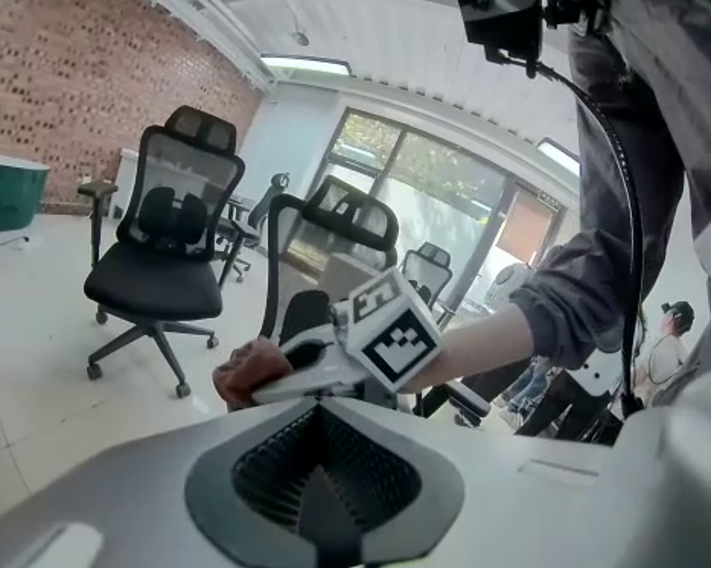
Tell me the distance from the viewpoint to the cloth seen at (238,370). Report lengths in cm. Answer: It's about 19.1 cm away.
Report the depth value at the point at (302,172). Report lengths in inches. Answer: I'd estimate 120.9 in.
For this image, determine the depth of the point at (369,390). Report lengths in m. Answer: That's 0.200 m.
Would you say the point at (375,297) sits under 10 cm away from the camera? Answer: no
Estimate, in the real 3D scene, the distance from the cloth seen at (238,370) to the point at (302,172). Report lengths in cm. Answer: I'd say 340.6 cm.
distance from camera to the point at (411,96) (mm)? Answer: Maybe 2534 mm.
